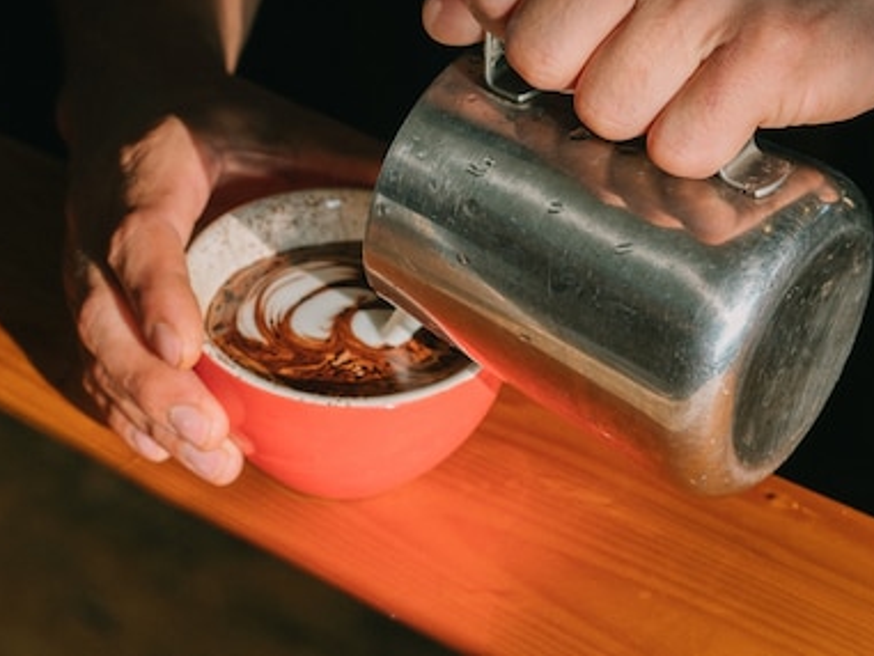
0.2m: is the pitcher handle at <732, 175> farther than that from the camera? yes
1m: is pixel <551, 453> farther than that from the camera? no
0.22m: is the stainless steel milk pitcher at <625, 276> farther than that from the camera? yes
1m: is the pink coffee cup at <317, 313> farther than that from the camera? no
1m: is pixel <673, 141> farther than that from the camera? no
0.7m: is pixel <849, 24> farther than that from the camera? no
